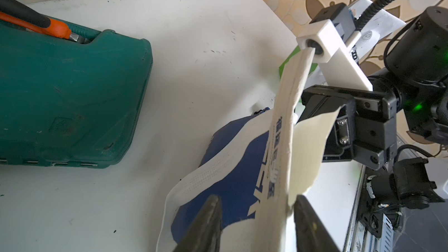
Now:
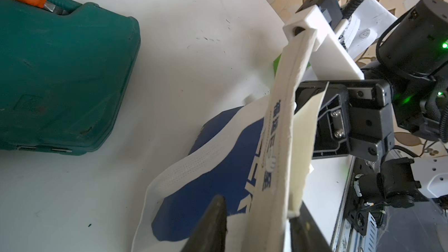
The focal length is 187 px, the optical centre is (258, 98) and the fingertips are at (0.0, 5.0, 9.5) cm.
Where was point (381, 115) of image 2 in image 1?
[385, 127]
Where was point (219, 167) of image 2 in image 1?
[230, 175]
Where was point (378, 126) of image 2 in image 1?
[381, 137]
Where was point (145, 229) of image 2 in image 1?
[166, 235]
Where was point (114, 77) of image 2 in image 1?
[131, 96]
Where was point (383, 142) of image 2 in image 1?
[385, 152]
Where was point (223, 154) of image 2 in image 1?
[233, 163]
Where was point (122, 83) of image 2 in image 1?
[137, 101]
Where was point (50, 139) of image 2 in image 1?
[79, 155]
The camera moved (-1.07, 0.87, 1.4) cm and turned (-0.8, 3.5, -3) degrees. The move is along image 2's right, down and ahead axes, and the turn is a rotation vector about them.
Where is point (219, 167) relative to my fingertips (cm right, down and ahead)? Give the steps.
In image 1: (230, 175)
Lens distortion: small
Corrected for the turn = (230, 175) rotated by (0.8, -3.5, 3) degrees = (214, 171)
Shift in x = 214 - 219 = -5 px, too small to triangulate
Depth ≈ 17.1 cm
Right of the camera ≈ -3.6 cm
Down from the camera ≈ 5.8 cm
Offset = (right, down, depth) - fingertips = (-3.6, 5.8, 17.1) - (0.0, 5.0, 9.5) = (-3.6, 0.8, 7.6) cm
Would the fingertips close on that exact spot? no
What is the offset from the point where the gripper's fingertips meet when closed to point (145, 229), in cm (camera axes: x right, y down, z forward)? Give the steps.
In image 1: (166, 235)
Lens distortion: small
Corrected for the turn = (166, 235) rotated by (0.8, -3.5, 3) degrees = (145, 230)
Shift in y = 230 - 229 = 1 px, too small to triangulate
Depth ≈ 21.8 cm
Right of the camera ≈ -13.2 cm
Down from the camera ≈ 14.3 cm
Offset = (right, down, depth) - fingertips = (-13.2, 14.3, 21.8) - (0.0, 5.0, 9.5) = (-13.2, 9.3, 12.3) cm
Would the fingertips close on that exact spot? no
